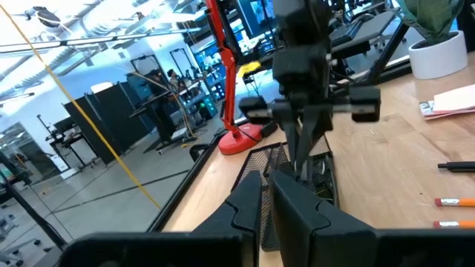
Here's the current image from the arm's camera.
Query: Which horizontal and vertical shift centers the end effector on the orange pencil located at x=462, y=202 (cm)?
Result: Just 22.2 centimetres right and 9.5 centimetres down.
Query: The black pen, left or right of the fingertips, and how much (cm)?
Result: Around 25.4 centimetres right.
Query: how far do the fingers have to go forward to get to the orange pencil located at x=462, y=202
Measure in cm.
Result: Roughly 11.4 centimetres.
